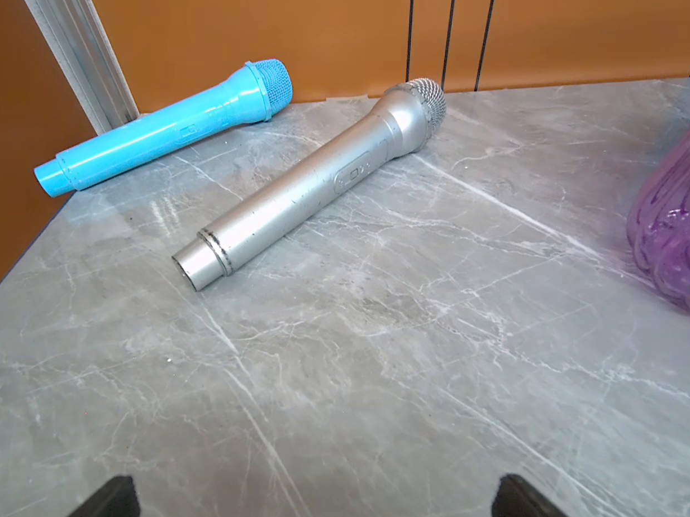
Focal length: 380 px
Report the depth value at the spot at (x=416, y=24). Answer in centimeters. 39.3 centimeters
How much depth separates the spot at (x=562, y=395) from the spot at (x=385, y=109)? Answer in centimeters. 11.1 centimeters
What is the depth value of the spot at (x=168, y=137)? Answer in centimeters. 33.2 centimeters
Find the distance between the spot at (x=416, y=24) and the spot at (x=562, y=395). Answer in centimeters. 35.2 centimeters
